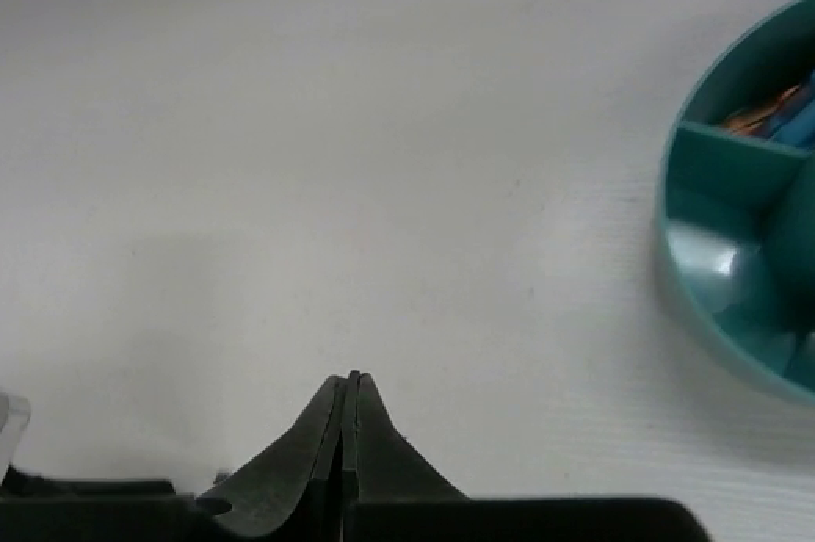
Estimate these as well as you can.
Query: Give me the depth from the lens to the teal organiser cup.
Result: 9.5 in
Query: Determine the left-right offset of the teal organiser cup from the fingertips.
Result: 6.3 in to the right
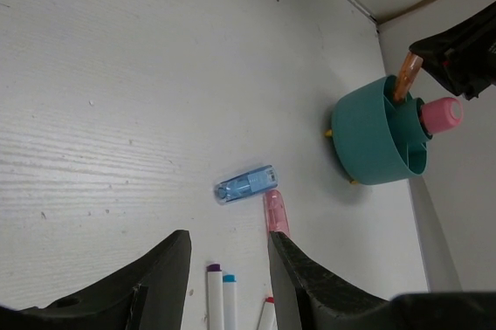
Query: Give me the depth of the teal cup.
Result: 17.2 in
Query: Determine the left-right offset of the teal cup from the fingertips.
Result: 7.3 in to the right
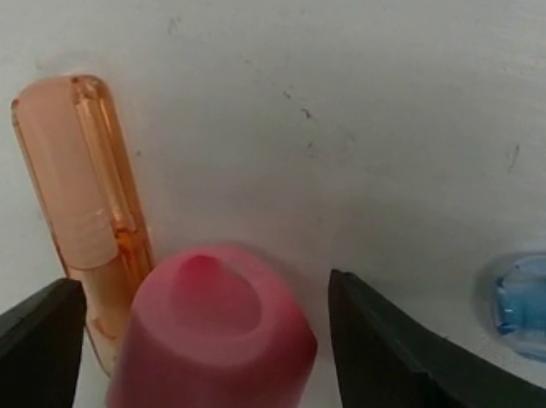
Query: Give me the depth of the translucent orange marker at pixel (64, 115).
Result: 6.3 in
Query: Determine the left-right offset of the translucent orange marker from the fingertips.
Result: 1.4 in to the left
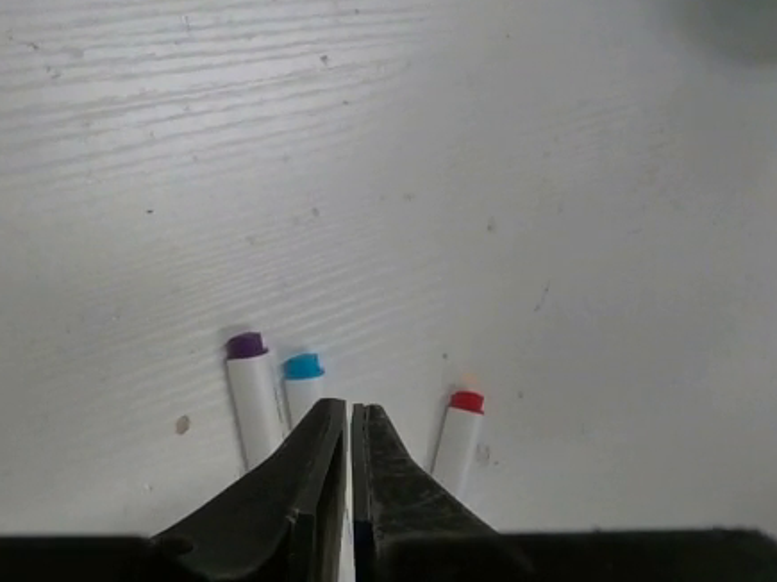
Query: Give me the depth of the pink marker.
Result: 9.6 in
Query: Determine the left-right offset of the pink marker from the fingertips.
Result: 1.5 in to the right
